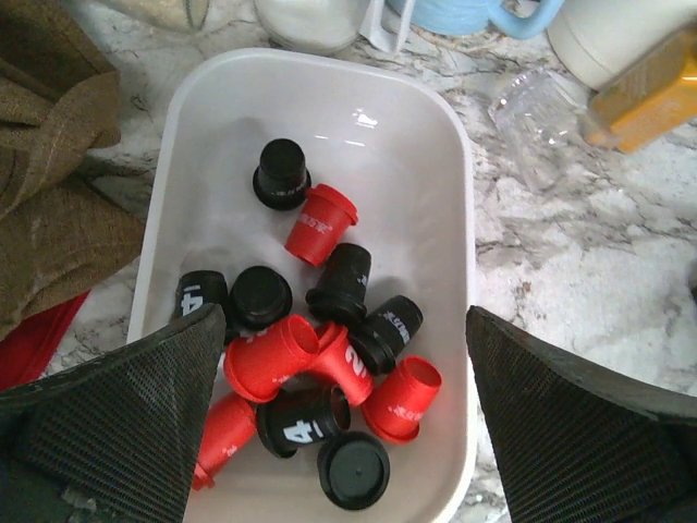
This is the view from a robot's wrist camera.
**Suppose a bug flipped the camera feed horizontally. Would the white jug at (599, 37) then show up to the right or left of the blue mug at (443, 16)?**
Left

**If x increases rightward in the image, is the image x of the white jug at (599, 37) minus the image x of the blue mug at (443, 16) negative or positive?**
Positive

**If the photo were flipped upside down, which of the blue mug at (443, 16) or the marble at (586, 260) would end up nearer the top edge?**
The marble

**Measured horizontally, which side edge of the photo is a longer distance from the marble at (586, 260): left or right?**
Left

